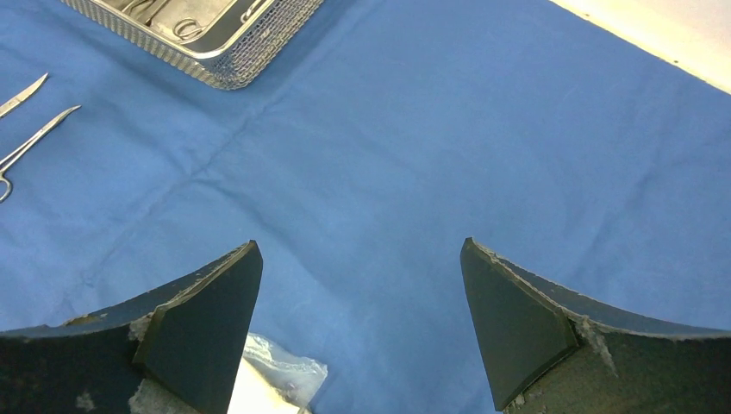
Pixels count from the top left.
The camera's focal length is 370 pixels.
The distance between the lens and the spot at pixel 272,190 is 347 millimetres.
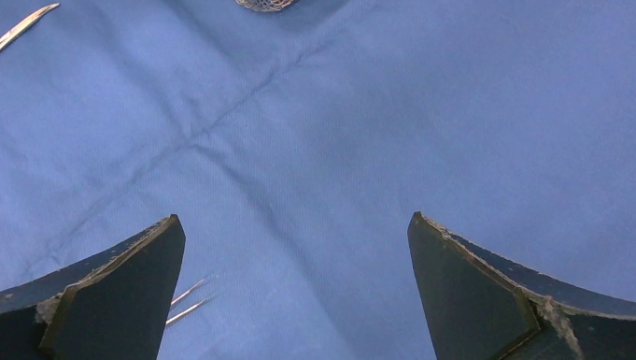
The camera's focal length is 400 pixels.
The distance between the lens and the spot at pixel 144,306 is 109 millimetres.
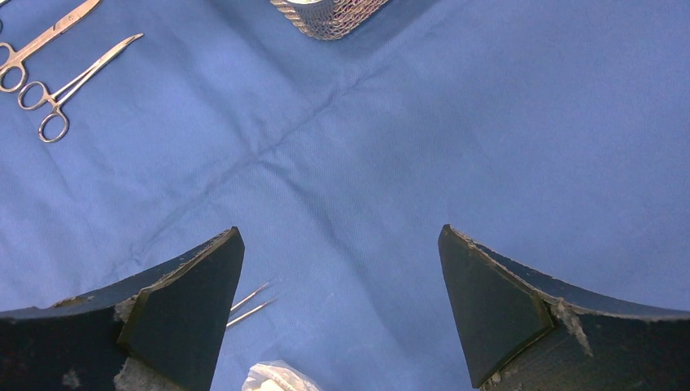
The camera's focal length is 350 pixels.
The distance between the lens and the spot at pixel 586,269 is 239 millimetres.
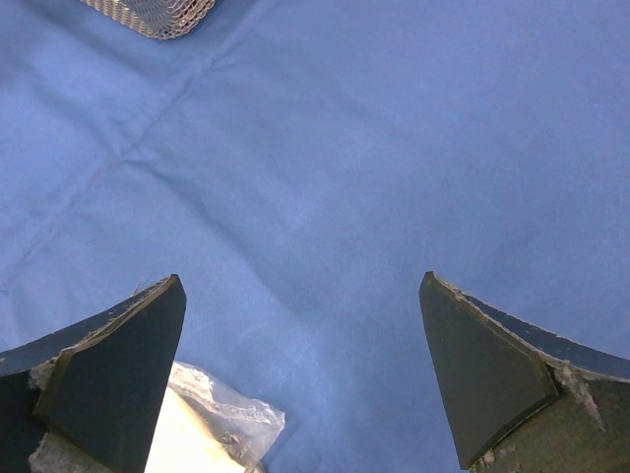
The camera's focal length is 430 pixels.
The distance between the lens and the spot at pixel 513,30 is 292 millimetres.
